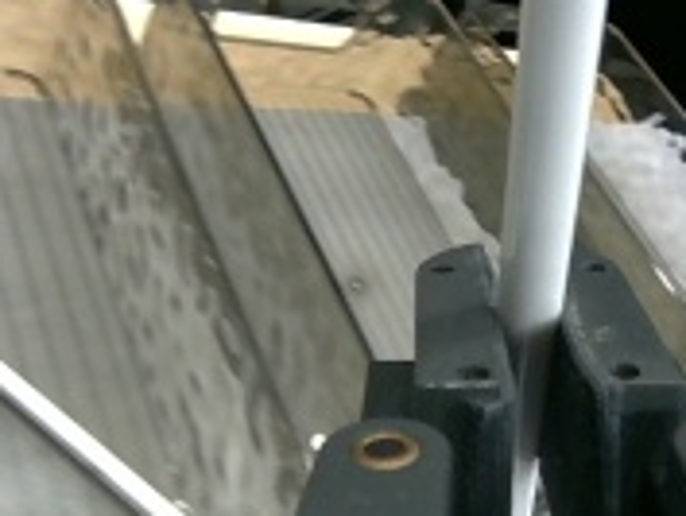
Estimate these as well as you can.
Judging by eye, the chopstick at (x=560, y=83) is 7 centimeters from the camera.
Pixel (x=405, y=172) is at a depth of 47 centimeters.
In camera coordinates, pixel (x=187, y=432) has a depth of 29 centimeters.
The distance between the lens and pixel (x=184, y=347) is 29 centimeters.
The segment joining pixel (x=187, y=432) and the chopstick at (x=560, y=83) has a length of 24 centimeters.
The z-distance from the camera to pixel (x=567, y=494) is 9 centimeters.
Pixel (x=32, y=386) is at a depth of 29 centimeters.
The z-distance from the camera to pixel (x=490, y=56) is 45 centimeters.
